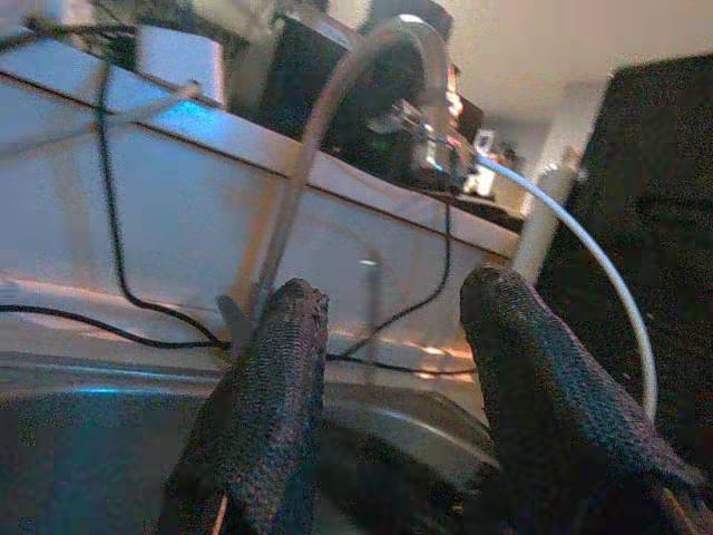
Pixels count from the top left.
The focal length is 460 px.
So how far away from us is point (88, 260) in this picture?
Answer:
394 mm
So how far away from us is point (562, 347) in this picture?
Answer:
69 mm
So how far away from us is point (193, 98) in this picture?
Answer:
369 mm
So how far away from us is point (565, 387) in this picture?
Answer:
63 mm
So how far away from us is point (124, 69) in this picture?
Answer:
342 mm
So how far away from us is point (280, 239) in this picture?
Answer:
420 mm
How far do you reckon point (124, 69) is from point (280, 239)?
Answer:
181 mm
